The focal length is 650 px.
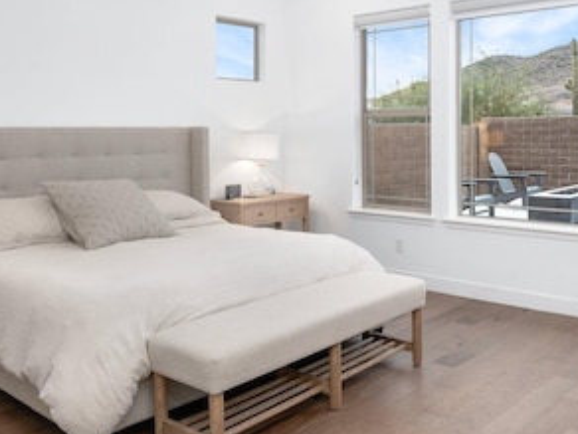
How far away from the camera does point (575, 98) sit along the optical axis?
4.15 metres

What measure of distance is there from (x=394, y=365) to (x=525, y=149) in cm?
196

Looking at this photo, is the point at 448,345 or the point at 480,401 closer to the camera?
the point at 480,401

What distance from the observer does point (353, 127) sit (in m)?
5.45

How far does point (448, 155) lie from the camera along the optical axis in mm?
4817

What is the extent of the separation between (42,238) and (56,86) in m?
1.22

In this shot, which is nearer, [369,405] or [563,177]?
[369,405]

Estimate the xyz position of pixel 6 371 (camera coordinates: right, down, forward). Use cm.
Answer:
(-120, 66, 322)

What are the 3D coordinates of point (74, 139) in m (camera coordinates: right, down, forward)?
(-1.40, -0.53, 4.70)

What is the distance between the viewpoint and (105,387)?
2678 mm

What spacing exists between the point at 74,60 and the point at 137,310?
100 inches

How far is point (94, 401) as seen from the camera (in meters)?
2.66

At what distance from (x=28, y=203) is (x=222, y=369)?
2171 mm

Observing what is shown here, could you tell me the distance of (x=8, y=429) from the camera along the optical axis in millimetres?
3098

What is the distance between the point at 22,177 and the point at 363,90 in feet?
8.48

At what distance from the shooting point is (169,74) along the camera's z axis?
5229 mm

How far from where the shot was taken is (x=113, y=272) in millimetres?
3217

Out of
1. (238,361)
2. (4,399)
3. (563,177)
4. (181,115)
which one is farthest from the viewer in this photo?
(181,115)

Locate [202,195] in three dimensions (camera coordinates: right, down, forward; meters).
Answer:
(-0.63, -0.18, 5.21)

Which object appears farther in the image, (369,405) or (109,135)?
(109,135)

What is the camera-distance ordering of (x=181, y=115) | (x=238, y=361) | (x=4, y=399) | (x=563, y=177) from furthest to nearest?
(x=181, y=115), (x=563, y=177), (x=4, y=399), (x=238, y=361)

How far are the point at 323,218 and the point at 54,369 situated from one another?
3303 millimetres

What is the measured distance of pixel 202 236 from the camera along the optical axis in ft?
13.6
